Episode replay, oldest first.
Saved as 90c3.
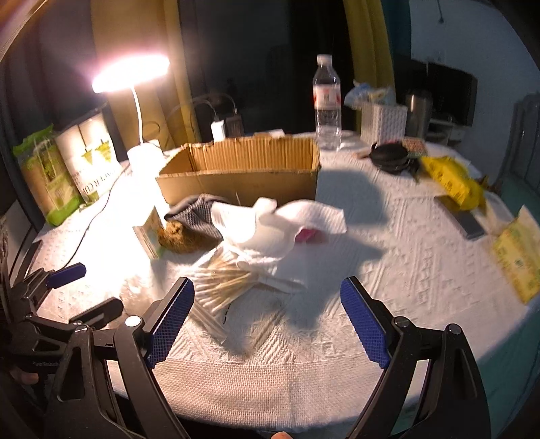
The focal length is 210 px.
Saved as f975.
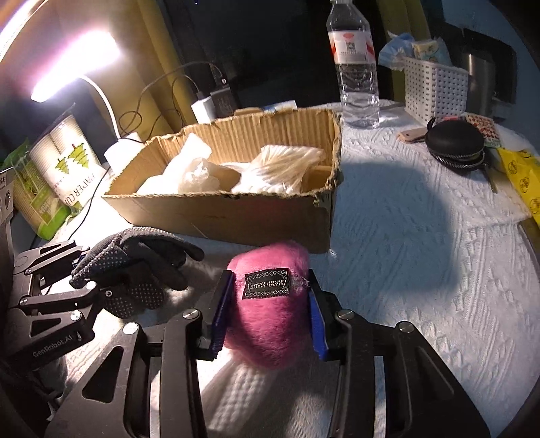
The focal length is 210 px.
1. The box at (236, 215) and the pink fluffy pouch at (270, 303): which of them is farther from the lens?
My answer is the box.
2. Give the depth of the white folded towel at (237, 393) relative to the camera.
9.5 cm or so.
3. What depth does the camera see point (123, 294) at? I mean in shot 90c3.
I'd estimate 21.5 cm.
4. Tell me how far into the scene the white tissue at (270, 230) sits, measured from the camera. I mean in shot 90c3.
20.8 cm from the camera.
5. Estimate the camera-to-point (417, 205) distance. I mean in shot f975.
Depth: 15.4 cm.
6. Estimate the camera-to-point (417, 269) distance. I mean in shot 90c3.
Estimated at 19.4 cm.
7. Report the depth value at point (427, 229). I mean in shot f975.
13.5 cm.
